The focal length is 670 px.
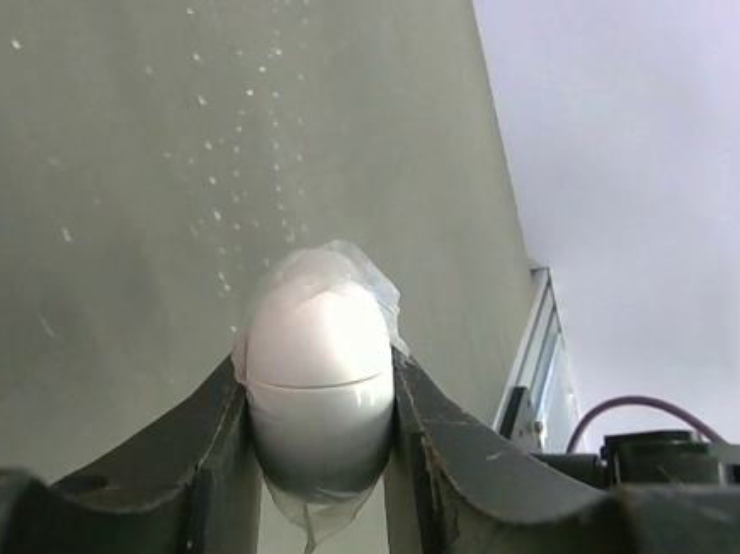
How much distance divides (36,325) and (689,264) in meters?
0.653

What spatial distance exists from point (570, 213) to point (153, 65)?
1.835 feet

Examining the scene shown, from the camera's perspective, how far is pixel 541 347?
2.192ft

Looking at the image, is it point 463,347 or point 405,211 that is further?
point 463,347

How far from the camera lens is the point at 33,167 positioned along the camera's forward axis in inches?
6.17

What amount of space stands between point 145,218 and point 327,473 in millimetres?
117

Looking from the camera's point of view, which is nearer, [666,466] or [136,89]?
[136,89]

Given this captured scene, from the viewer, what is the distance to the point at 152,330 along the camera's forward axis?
188 mm

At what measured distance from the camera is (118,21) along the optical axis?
0.189 metres

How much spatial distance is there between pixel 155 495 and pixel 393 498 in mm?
54

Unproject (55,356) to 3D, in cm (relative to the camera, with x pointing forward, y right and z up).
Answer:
(15.7, -7.7, -1.9)

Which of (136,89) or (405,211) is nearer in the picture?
(136,89)

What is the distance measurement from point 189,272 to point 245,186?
0.155ft

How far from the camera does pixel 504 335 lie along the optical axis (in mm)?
549

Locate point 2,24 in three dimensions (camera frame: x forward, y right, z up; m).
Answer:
(0.153, -0.089, 0.061)

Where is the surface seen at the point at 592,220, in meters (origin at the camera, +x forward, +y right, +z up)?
(0.687, 0.223, 0.058)

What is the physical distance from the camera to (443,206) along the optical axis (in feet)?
1.456

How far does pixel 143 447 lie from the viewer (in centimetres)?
8.6

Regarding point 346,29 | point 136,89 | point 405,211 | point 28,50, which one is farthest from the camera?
point 405,211

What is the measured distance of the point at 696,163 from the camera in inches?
24.89

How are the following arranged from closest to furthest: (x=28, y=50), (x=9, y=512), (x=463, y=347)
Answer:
1. (x=9, y=512)
2. (x=28, y=50)
3. (x=463, y=347)

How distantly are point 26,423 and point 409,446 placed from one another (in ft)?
0.336

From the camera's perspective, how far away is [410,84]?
414mm
